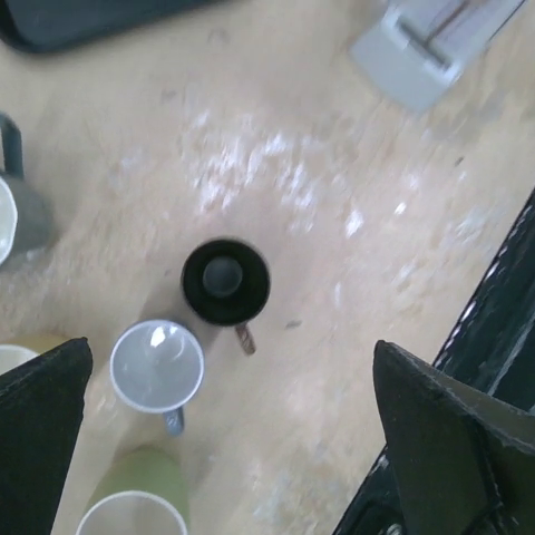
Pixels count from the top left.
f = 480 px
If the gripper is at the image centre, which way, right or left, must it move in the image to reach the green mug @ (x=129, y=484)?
Left.
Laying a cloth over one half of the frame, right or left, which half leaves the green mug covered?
Left.
